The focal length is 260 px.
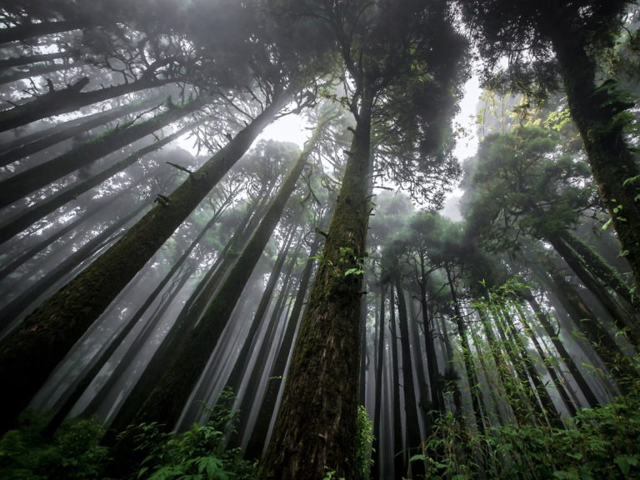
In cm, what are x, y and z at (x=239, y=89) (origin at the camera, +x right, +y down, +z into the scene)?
(-252, -494, 897)

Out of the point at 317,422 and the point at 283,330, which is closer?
the point at 317,422

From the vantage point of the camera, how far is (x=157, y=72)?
951cm

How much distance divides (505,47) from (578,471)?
9.20 meters

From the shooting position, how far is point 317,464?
1.88 meters

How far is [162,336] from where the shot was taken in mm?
36098

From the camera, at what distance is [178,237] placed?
24.1 meters

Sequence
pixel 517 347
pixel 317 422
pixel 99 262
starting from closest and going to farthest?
pixel 317 422 < pixel 517 347 < pixel 99 262

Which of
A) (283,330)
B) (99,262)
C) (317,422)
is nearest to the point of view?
(317,422)

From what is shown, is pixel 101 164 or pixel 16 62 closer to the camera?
pixel 16 62

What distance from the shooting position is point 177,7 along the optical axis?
28.9ft

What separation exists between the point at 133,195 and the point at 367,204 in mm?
26132

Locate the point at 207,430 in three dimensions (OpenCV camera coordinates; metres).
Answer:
(-1.09, 1.91, 2.79)

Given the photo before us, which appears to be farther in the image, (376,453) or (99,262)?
(376,453)

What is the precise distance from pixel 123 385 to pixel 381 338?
27.0m

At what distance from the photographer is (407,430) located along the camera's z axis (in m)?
7.46

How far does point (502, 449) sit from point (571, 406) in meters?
10.7

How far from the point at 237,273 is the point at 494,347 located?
614 centimetres

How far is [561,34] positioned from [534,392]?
7325mm

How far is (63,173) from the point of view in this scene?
10.1m

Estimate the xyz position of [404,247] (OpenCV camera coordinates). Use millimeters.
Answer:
(3688, 328, 10688)

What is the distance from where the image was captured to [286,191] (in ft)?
33.3

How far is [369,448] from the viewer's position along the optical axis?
12.3 feet
